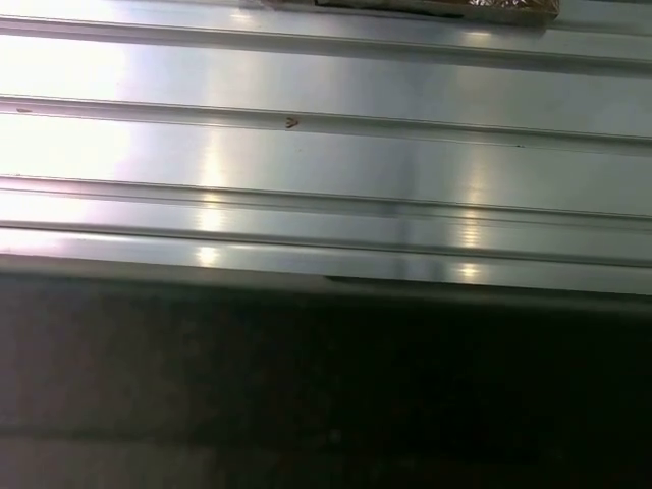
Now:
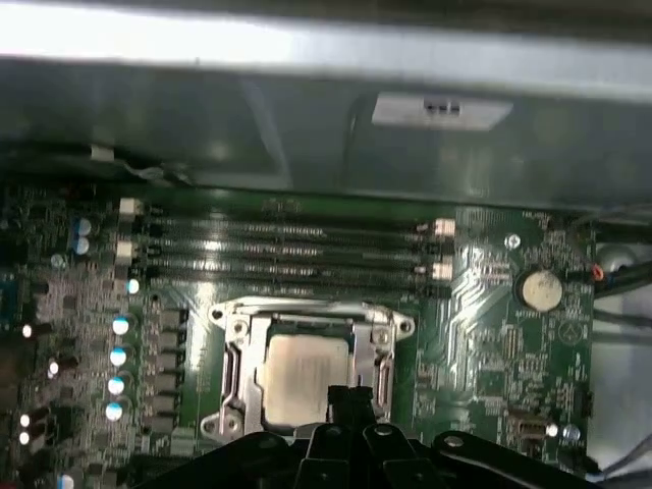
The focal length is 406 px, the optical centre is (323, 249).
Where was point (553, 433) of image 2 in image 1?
out of view
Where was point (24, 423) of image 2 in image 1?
out of view
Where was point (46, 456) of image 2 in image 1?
out of view
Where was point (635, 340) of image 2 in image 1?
out of view
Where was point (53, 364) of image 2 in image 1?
out of view
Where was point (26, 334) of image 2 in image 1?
out of view
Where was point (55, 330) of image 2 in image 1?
out of view
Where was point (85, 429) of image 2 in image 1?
out of view
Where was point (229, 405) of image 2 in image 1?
out of view
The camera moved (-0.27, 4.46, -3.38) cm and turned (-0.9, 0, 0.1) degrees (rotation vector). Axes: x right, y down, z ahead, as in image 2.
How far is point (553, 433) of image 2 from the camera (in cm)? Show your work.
In image 1: out of view, so can't triangulate
Depth by eye ≈ 19.0 cm
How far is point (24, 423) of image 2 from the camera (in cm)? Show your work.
In image 1: out of view, so can't triangulate
Depth by eye ≈ 18.7 cm
